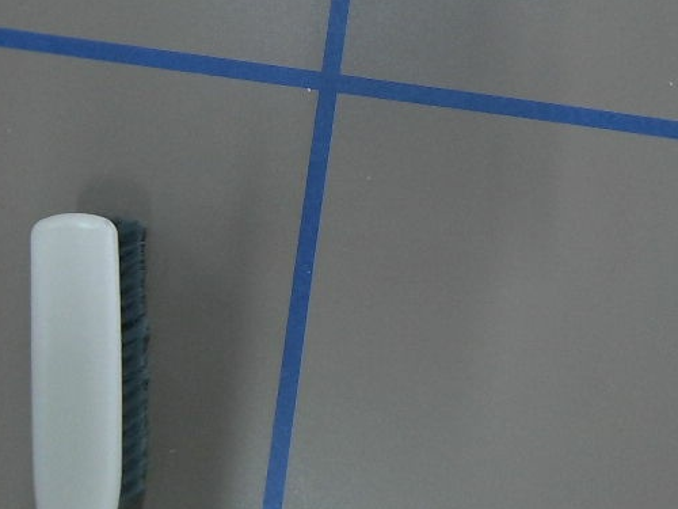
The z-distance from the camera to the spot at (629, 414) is 13.3 inches.
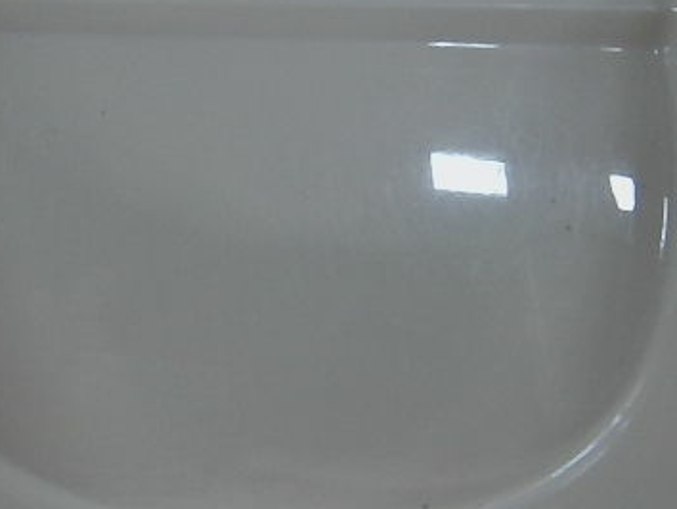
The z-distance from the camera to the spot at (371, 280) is 9.2 inches.
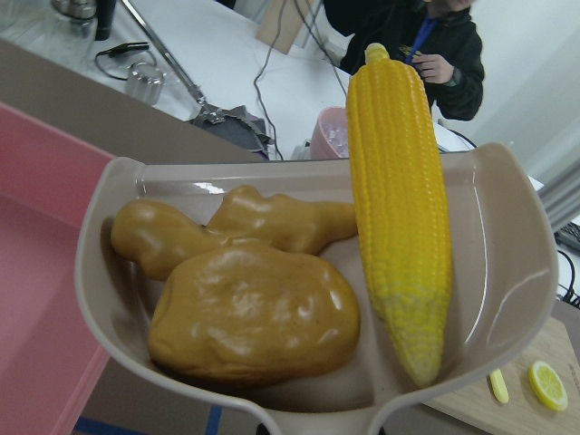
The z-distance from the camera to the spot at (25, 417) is 11.5 inches.
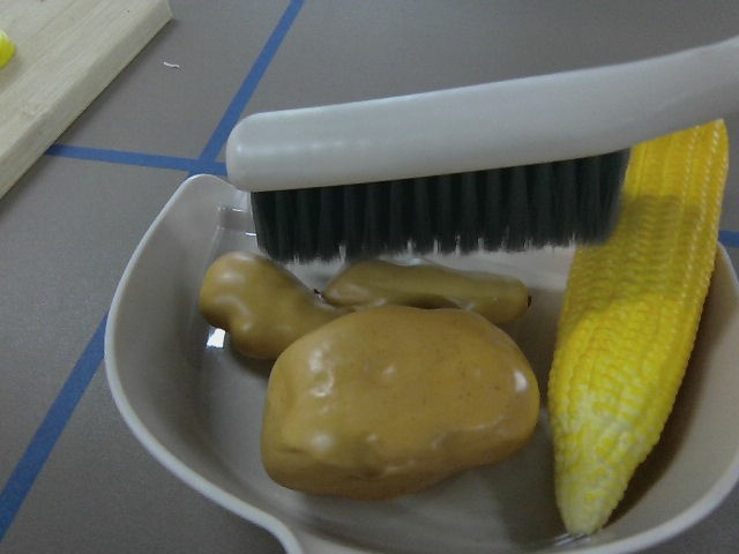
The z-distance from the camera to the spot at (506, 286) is 8.2 inches.
